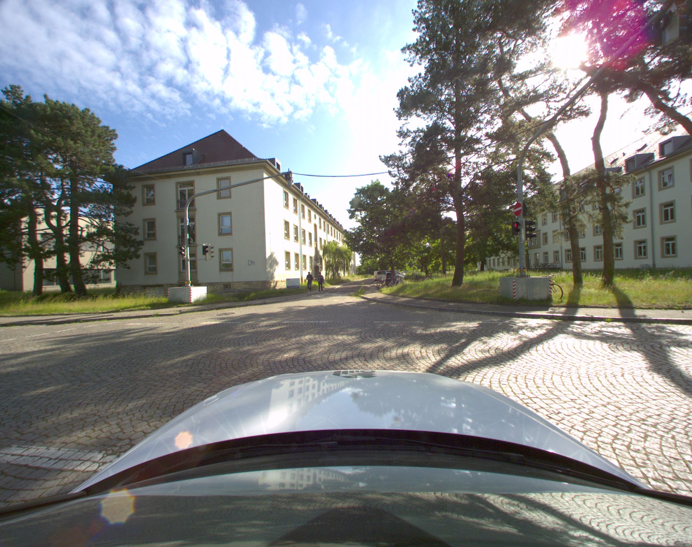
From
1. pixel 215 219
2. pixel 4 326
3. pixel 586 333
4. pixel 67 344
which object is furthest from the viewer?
pixel 215 219

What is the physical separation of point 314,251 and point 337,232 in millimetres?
20520

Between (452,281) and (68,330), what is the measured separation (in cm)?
1979

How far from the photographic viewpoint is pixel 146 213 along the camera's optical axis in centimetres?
2631

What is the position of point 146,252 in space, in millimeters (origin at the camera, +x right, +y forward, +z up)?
(-20777, 26315, 1943)

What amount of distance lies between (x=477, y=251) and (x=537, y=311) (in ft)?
158

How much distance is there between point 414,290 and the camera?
52.7 feet

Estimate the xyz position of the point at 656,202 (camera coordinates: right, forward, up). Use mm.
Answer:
(32774, 27752, 7304)

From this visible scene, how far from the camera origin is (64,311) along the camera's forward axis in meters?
12.7

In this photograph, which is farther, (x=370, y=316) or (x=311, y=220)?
(x=311, y=220)

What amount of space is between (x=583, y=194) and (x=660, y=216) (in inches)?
1069

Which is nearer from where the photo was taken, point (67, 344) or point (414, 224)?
point (67, 344)

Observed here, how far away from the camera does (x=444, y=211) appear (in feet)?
47.9

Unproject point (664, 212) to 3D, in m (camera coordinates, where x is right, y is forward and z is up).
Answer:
(32.97, 27.22, 6.21)

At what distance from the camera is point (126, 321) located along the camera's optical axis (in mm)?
10059

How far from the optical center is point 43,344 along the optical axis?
6.36 metres

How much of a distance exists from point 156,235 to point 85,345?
2467 centimetres

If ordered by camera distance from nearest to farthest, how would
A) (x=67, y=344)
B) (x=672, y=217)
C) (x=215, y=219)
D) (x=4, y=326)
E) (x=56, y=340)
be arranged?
(x=67, y=344) < (x=56, y=340) < (x=4, y=326) < (x=215, y=219) < (x=672, y=217)

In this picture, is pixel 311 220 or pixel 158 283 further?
pixel 311 220

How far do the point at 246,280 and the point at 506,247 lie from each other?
21610mm

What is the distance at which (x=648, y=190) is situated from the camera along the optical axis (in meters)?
28.5

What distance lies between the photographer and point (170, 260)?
25.9 meters

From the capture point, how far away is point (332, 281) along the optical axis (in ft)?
120
